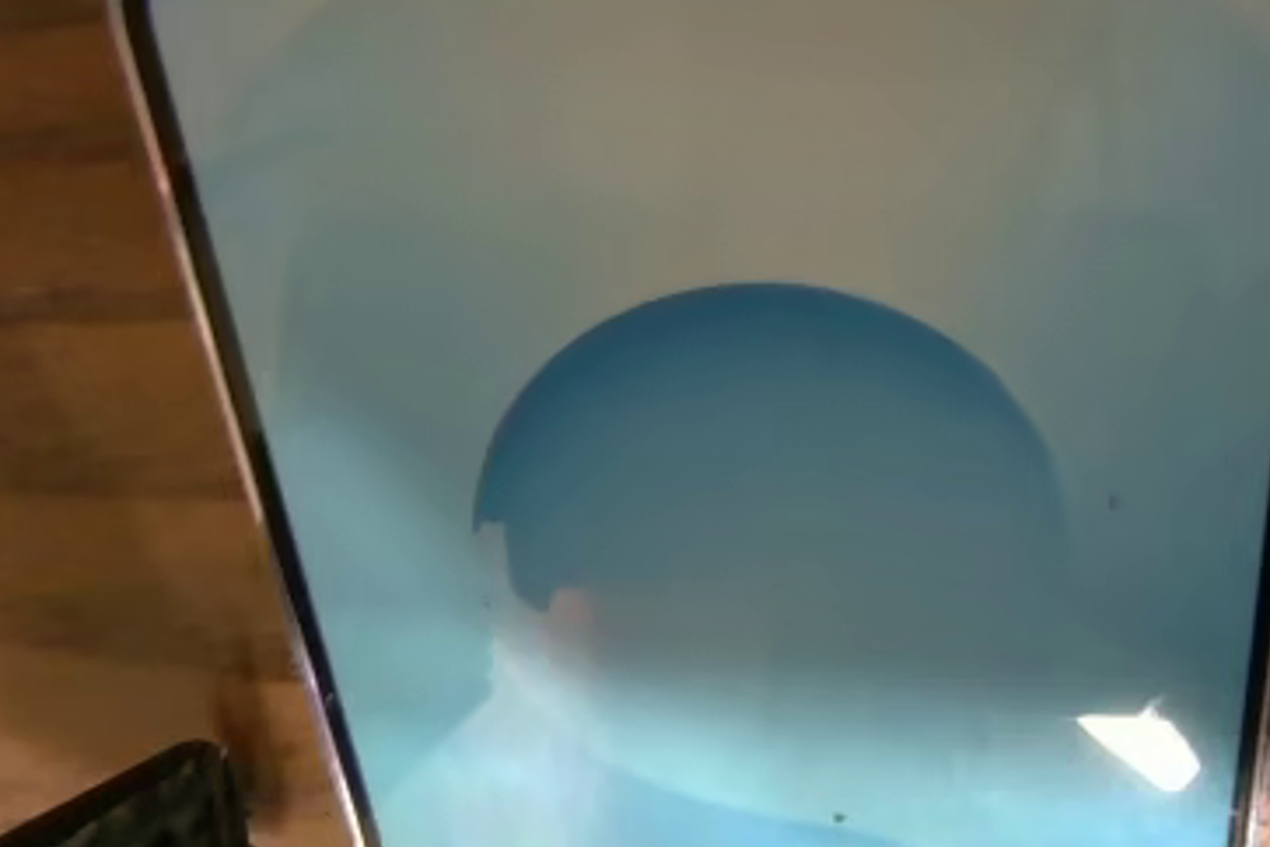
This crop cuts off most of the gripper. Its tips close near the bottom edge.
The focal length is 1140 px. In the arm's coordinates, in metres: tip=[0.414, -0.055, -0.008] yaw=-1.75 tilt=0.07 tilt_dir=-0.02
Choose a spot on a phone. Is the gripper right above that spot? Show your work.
Phone: pixel (746, 134)
Where the gripper would land: (771, 817)
Error right in the picture ≈ -0.002 m
Error up in the picture ≈ 0.056 m
Picture right, in the arm's axes = (cos(yaw), sin(yaw)) = (cos(-1.75), sin(-1.75)) = (-0.178, -0.984)
Picture up, in the arm's axes = (-sin(yaw), cos(yaw)) = (0.984, -0.178)
Move = error right × picture right + error up × picture up = -0.002 × (-0.178, -0.984) + 0.056 × (0.984, -0.178) = (0.055, -0.008) m
New position = tip + move = (0.414, -0.055) + (0.055, -0.008) = (0.469, -0.063) m
Length of the move = √(0.055² + (-0.008)²) = 0.056 m
Lined up (within 0.02 m)? 0.056 ≥ 0.02, so no
